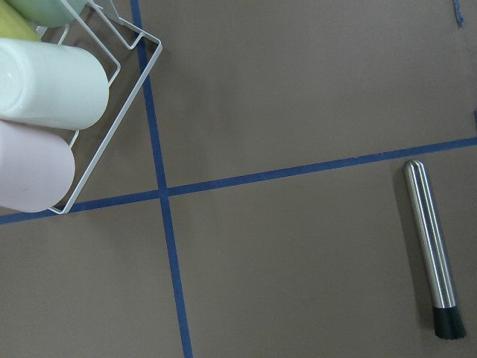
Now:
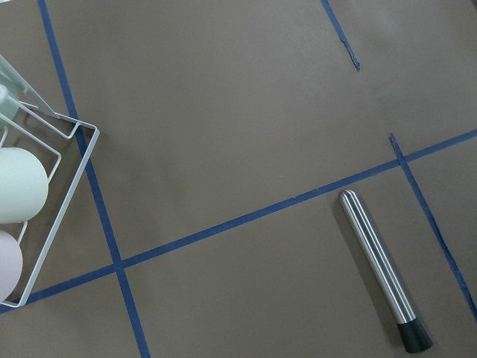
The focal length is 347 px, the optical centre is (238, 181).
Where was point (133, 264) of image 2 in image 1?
[178, 193]
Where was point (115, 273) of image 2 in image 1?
[158, 199]
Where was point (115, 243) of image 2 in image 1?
[162, 169]
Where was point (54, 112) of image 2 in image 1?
[119, 16]
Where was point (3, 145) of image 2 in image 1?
[63, 43]
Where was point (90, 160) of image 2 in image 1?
[149, 77]
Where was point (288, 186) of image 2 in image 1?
[351, 144]
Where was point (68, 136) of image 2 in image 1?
[130, 46]
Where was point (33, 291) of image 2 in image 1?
[77, 201]
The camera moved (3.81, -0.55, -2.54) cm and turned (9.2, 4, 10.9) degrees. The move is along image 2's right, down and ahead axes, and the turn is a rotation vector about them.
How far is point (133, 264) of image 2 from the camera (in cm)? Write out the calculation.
Match in image 1: (178, 193)
Lens distortion: small
Corrected for the turn = (178, 193) rotated by (-9.2, -4, -10.9) degrees = (160, 264)
Shift in x = 160 - 133 = 27 px
Pixels from centre = 160 - 238 = -78 px
Depth = (focal length * move right - pixels from centre * move ahead) / shift = (347 * 3.81 - (-78) * (-2.54)) / 27 = (1322.07 - 198.12) / 27 = 1123.95 / 27 = 41.6 cm
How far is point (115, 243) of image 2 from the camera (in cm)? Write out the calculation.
Match in image 1: (162, 169)
Lens distortion: small
Corrected for the turn = (162, 169) rotated by (-9.2, -4, -10.9) degrees = (140, 242)
Shift in x = 140 - 115 = 25 px
Pixels from centre = 140 - 238 = -98 px
Depth = (focal length * move right - pixels from centre * move ahead) / shift = (347 * 3.81 - (-98) * (-2.54)) / 25 = (1322.07 - 248.92) / 25 = 1073.15 / 25 = 42.9 cm
